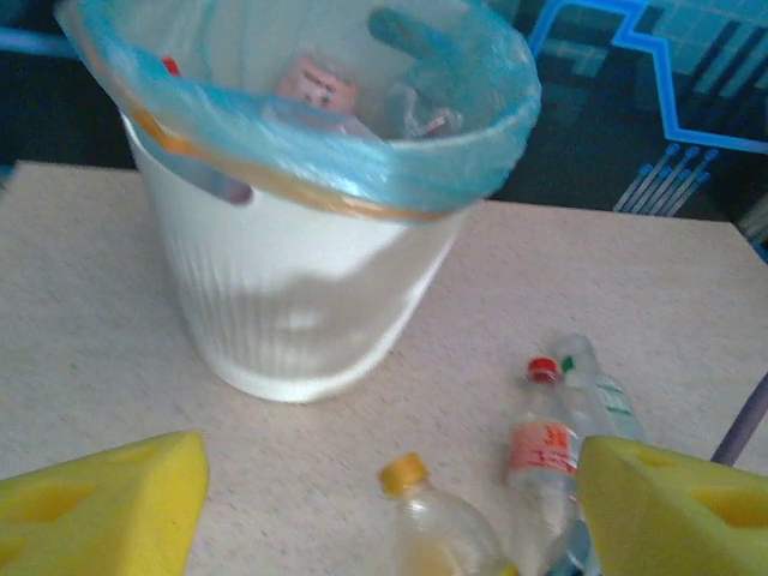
<question>If you use the red-capped bottle at pixel (541, 444) as a reference, is the white bin at pixel (311, 241) on the left or the right in the photo?</question>
<answer>left</answer>
<question>What vertical direction in the picture is the white bin at pixel (311, 241) from the red-capped bottle at pixel (541, 444), up or down?</question>
<answer>up</answer>
<question>With respect to the white bin at pixel (311, 241), where is the red-capped bottle at pixel (541, 444) in depth from the camera: farther or closer?</question>
<answer>farther</answer>
